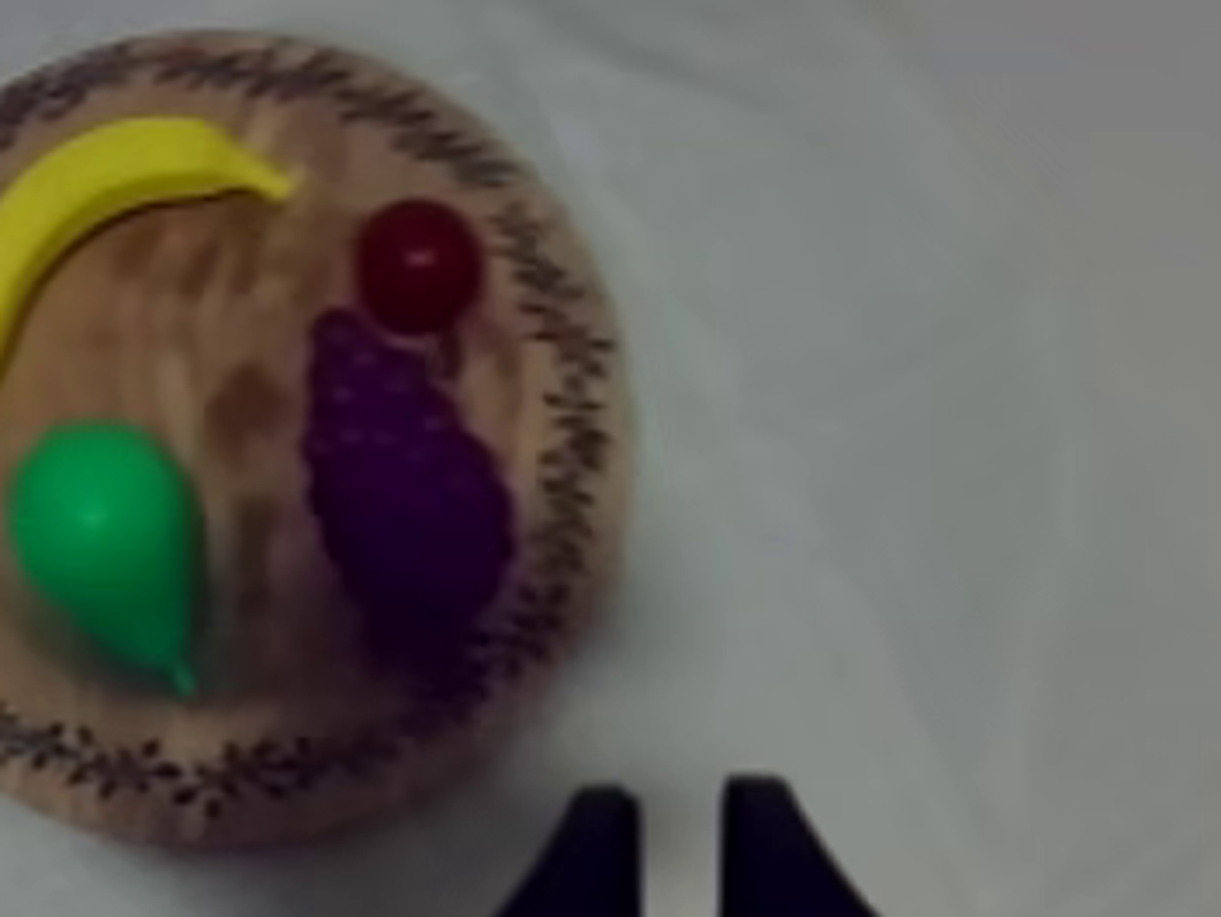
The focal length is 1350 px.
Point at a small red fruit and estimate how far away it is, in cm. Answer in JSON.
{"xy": [416, 240], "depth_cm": 44.1}
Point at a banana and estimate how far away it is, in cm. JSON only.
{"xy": [140, 160], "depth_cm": 42.7}
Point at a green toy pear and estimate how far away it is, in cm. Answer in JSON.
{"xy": [102, 489], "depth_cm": 37.3}
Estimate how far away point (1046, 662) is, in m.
0.525
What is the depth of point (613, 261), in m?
0.506
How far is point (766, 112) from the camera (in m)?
0.546
